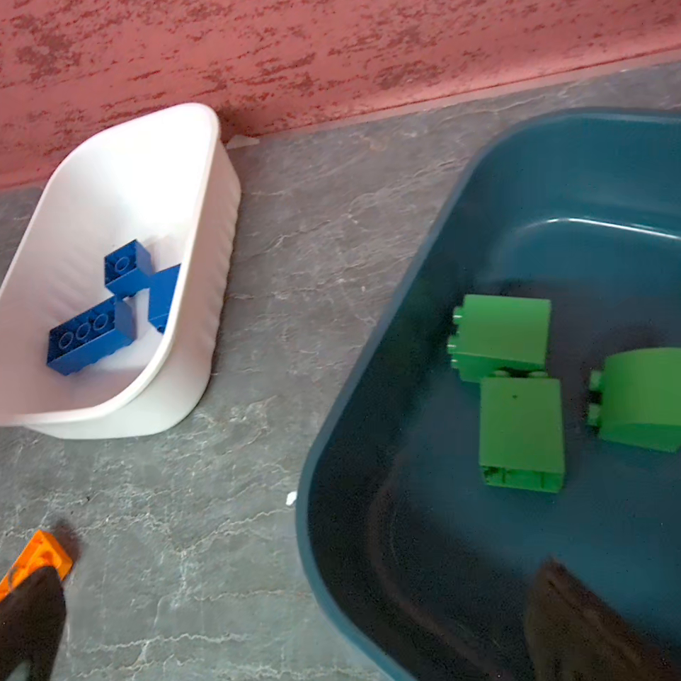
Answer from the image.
Q1. Would packing the green cube at (520, 402) away shrink the tally of items right of the gripper in the camera's view?
A1. yes

Q2. If a spotlight crossed the photo starting at the left edge, would it light the green cube at (520, 402) before or after lighting the centre?
A2. after

Q3. After exchanging the positions of the green cube at (520, 402) and the blue brick at (100, 331), would the camera see the blue brick at (100, 331) as the more distant of the two?
A3. no

Q4. Under the convention that brightness falls off with distance from the lens in a depth image, which object shows up more brightly, the blue brick at (100, 331) or the green cube at (520, 402)?
A4. the green cube

